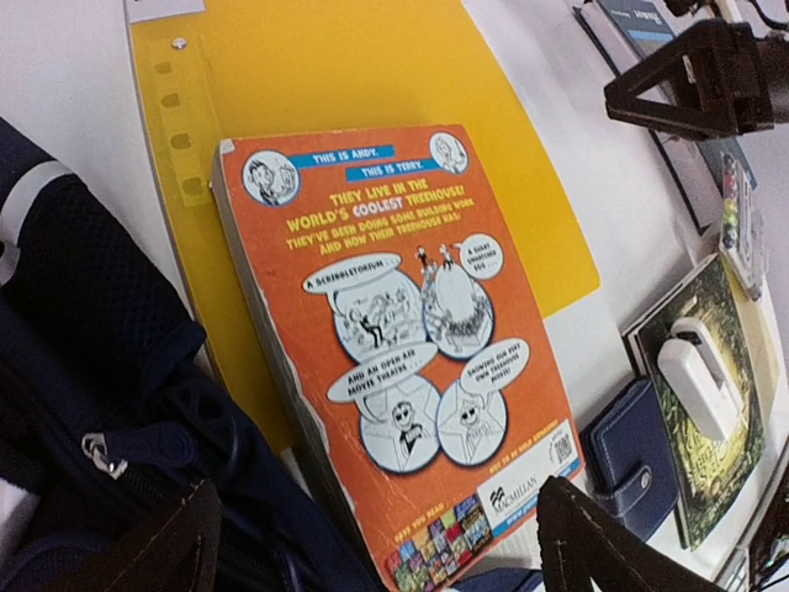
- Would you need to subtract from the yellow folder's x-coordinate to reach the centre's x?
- No.
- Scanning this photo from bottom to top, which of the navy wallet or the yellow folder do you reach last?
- The yellow folder.
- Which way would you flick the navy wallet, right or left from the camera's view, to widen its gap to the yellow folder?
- Right.
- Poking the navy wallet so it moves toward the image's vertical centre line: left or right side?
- Right.
